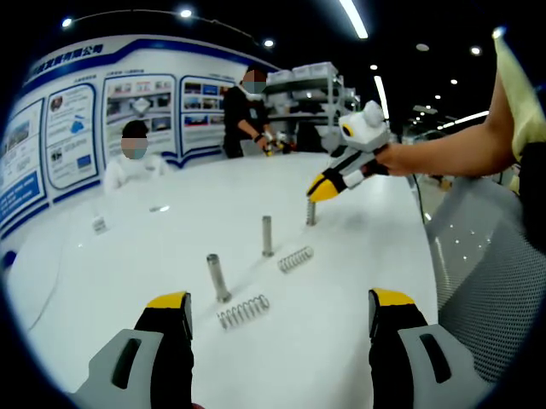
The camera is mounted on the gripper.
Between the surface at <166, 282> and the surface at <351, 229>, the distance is 31 centimeters.
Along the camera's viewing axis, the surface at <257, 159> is 123 centimeters out.
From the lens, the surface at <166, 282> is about 19 centimeters away.
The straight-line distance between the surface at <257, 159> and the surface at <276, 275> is 111 centimeters.
